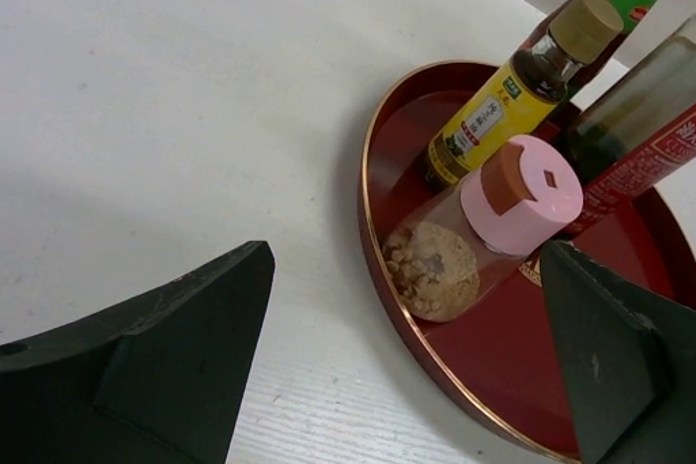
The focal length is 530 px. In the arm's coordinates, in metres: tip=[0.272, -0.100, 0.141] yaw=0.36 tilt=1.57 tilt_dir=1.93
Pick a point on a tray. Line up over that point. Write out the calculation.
Tray: pixel (492, 359)
Going straight down, the gripper lands at: (258, 388)
Error right in the picture ≈ 0.128 m
Error up in the picture ≈ 0.037 m
Picture right, in the arm's axes = (cos(yaw), sin(yaw)) = (cos(0.36), sin(0.36)) = (0.936, 0.352)
Picture up, in the arm's axes = (-sin(yaw), cos(yaw)) = (-0.352, 0.936)
Move = error right × picture right + error up × picture up = 0.128 × (0.936, 0.352) + 0.037 × (-0.352, 0.936) = (0.107, 0.080) m
Target = tip + move = (0.272, -0.100) + (0.107, 0.080) = (0.379, -0.020) m
Length of the move = √(0.107² + 0.080²) = 0.134 m
Lined up before moving (within 0.02 m)? 0.134 ≥ 0.02, so no
